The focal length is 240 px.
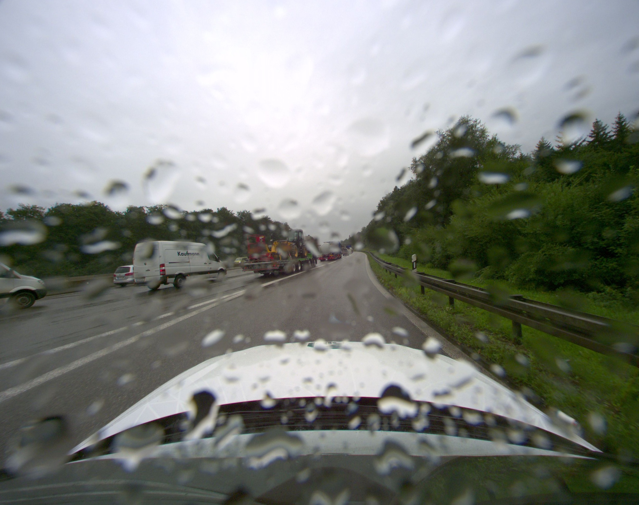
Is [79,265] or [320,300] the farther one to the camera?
[79,265]

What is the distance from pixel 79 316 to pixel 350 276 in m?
11.3

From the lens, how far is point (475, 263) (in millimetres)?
14675

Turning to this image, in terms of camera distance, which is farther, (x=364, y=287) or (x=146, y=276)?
(x=146, y=276)

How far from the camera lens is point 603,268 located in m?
7.33

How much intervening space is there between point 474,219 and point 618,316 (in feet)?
23.5

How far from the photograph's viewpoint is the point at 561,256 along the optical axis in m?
7.66

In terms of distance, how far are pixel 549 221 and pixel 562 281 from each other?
7.23 ft

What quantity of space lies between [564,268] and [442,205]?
86.3ft

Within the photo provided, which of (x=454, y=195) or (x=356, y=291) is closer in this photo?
(x=356, y=291)

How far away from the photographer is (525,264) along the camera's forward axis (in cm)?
851

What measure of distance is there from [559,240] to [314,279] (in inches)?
405

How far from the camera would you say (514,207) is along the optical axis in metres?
9.76

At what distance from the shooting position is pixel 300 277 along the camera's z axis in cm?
1456

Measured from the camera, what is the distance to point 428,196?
28621 millimetres

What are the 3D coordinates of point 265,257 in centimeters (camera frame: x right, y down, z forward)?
(-403, 40, 1635)

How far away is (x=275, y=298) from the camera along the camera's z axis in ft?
25.0

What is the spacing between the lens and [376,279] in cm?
1249

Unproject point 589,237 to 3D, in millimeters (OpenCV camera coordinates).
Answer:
(8791, -450, 7925)

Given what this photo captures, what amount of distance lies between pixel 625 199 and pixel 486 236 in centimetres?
432

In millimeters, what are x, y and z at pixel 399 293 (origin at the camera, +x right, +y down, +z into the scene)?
(2544, 1387, 7998)

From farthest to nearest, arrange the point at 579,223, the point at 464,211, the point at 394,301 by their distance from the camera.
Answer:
1. the point at 464,211
2. the point at 579,223
3. the point at 394,301

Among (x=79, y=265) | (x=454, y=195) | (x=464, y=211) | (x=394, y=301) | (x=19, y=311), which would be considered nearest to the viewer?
(x=394, y=301)
